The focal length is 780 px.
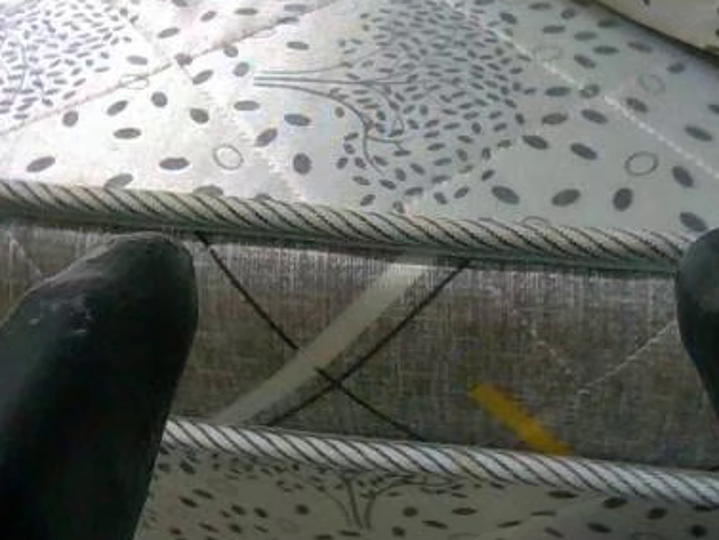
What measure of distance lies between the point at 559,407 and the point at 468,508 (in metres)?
0.064

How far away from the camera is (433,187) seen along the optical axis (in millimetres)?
219

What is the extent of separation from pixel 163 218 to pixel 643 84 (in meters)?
0.158

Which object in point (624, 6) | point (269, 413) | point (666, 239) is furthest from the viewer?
point (624, 6)

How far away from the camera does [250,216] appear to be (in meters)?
0.214

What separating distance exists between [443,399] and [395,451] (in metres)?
0.023

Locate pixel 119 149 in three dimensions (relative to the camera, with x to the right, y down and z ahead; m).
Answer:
(-0.072, -0.036, 0.235)

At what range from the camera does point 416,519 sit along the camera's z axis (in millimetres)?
272

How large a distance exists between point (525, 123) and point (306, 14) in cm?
9.7

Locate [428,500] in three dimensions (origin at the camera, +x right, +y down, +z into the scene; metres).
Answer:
(0.023, 0.077, 0.262)

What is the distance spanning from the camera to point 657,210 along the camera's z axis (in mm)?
210

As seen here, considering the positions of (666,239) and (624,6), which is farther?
(624,6)

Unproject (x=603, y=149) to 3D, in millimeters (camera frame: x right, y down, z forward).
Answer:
(73, -36, 228)

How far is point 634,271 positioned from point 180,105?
14.7cm

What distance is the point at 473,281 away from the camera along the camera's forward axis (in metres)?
0.207

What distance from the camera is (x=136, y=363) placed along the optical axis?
83 millimetres

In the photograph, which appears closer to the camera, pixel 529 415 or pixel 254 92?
pixel 529 415

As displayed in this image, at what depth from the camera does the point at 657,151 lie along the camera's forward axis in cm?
22.6

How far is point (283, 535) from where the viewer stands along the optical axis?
0.982ft

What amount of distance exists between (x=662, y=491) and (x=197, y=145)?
0.169 meters

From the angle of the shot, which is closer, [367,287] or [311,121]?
[367,287]

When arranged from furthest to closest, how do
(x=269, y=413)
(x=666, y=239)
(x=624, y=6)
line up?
(x=624, y=6) > (x=269, y=413) > (x=666, y=239)

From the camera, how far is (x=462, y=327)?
8.27 inches
